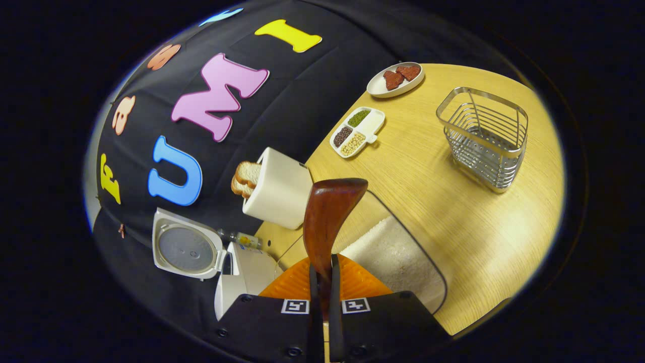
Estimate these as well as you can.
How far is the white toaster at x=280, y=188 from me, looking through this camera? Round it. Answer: The range from the camera to the white toaster at x=280, y=188 is 35 centimeters.
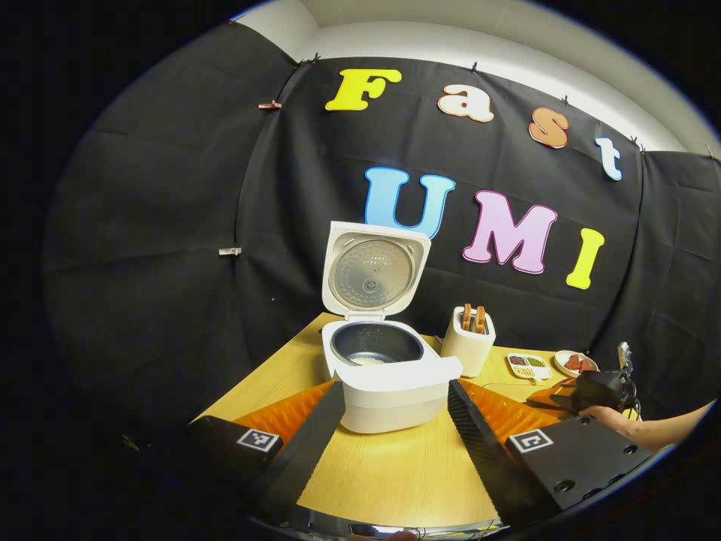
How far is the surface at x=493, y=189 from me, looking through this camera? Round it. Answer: The range from the camera to the surface at x=493, y=189 is 76 centimeters.
